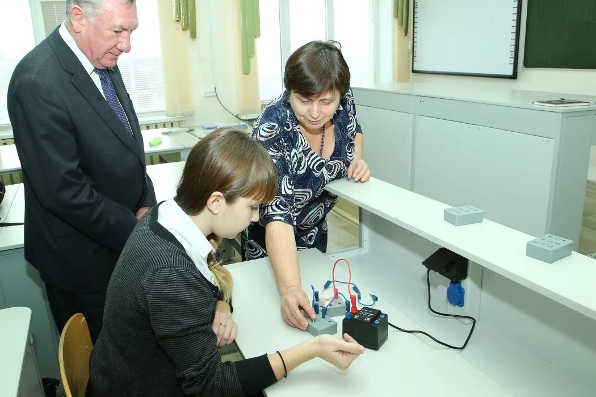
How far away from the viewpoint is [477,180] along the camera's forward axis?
3162 millimetres

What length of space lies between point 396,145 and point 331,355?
121 inches

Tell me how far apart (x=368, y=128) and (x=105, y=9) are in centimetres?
305

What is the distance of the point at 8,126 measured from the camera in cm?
477

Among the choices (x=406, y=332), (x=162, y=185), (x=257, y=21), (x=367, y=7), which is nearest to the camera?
(x=406, y=332)

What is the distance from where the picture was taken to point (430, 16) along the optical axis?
19.3ft

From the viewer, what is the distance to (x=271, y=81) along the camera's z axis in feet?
19.3

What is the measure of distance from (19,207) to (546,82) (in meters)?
4.63

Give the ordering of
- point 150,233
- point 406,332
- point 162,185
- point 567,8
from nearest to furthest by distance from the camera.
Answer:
point 150,233 < point 406,332 < point 162,185 < point 567,8

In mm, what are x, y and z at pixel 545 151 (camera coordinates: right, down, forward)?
(1336, -252, 2660)

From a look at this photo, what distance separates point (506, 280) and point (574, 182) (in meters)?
1.71

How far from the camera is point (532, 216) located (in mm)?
2796

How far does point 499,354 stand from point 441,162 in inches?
91.9

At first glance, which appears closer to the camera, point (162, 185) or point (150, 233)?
point (150, 233)

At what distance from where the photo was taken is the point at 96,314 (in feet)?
5.43

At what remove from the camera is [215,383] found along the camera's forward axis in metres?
0.98

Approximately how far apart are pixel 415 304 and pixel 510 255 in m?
0.49

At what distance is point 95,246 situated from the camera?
159 centimetres

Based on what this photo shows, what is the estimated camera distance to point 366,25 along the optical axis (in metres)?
6.28

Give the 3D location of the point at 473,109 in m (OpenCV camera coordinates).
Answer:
(1.12, -0.57, 3.13)

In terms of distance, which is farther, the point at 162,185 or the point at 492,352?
the point at 162,185

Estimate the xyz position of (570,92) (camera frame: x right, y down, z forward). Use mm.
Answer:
(2536, -991, 4585)

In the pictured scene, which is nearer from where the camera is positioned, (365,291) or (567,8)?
(365,291)
